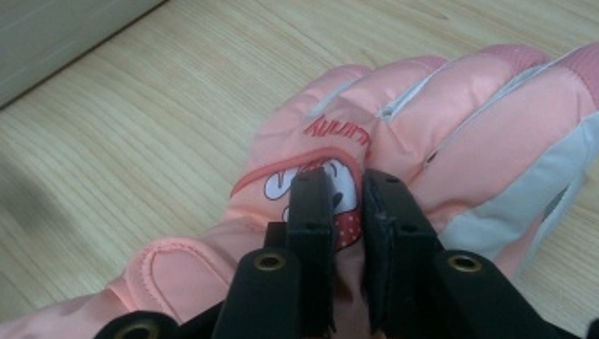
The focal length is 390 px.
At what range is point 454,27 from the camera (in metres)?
0.246

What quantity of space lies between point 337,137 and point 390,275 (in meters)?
0.049

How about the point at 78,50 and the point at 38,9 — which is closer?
the point at 38,9

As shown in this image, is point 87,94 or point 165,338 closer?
point 165,338

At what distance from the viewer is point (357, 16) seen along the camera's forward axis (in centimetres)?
25.6

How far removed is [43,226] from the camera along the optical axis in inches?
7.50

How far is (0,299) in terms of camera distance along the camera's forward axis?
17.3 cm

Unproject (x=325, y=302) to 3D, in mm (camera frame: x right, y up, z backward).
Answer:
(5, -27, -78)

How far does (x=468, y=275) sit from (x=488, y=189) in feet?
0.129

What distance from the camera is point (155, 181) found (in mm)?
200

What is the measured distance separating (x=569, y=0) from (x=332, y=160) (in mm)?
248

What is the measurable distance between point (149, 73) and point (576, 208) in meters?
0.244

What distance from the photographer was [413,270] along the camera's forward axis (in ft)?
0.246

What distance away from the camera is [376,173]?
10.1cm

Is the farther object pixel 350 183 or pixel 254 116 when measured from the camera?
pixel 254 116

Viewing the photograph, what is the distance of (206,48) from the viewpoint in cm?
24.9

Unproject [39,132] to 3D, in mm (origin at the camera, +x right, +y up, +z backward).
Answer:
(-148, 21, -222)

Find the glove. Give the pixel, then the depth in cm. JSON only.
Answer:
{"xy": [427, 123], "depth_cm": 11.5}
